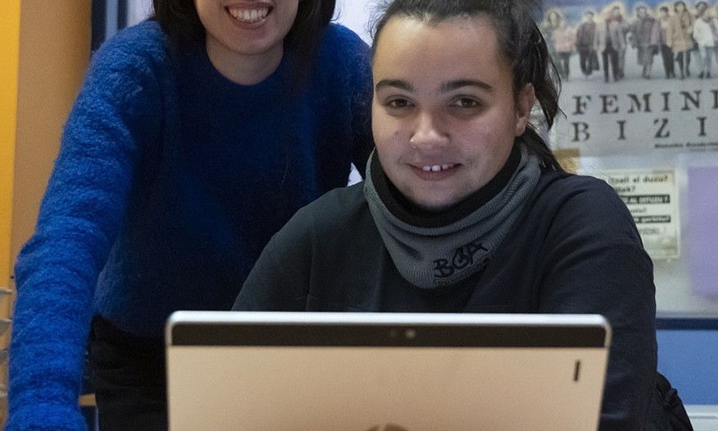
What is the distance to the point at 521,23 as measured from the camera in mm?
1252

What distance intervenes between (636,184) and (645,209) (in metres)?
0.07

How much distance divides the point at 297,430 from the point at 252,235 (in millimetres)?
870

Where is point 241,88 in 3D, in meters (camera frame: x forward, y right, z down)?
(1.49, -0.16, -0.17)

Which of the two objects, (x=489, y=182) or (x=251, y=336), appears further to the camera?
(x=489, y=182)

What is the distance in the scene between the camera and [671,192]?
2628mm

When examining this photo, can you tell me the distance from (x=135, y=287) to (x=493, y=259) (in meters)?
0.58

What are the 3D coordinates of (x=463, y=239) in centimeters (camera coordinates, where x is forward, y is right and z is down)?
(115, 11, 2)

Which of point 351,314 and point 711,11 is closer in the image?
point 351,314

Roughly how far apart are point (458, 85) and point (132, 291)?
0.59 metres

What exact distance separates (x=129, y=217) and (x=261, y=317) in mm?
916

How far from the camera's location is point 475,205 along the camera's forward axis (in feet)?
3.84

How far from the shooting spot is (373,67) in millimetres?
1275

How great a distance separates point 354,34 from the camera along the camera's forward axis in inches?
63.3

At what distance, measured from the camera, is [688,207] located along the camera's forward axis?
8.58ft

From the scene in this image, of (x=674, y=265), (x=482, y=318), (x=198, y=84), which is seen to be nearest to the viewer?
(x=482, y=318)

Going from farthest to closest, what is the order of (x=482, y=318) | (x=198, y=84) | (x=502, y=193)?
(x=198, y=84) → (x=502, y=193) → (x=482, y=318)

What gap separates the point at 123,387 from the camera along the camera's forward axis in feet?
5.04

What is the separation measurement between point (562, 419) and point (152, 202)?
3.12 ft

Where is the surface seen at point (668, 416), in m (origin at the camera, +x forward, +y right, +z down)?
(1.16, 0.33, 0.21)

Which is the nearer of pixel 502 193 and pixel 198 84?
pixel 502 193

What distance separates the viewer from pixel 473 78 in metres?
1.18

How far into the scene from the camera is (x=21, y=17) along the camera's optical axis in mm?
2594
